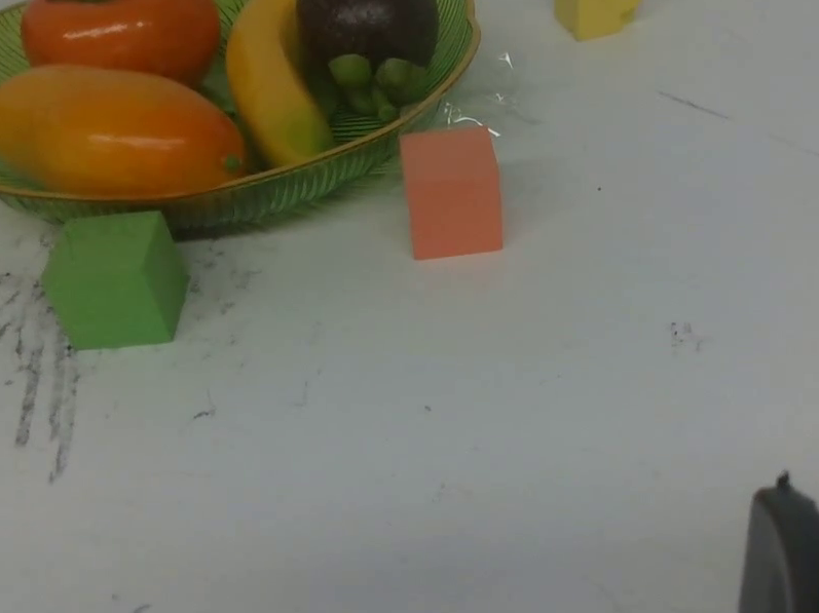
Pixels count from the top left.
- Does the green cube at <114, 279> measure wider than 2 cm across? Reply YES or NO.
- YES
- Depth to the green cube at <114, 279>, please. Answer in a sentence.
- From the viewpoint of this photo, the green cube at <114, 279> is 31.4 cm away.
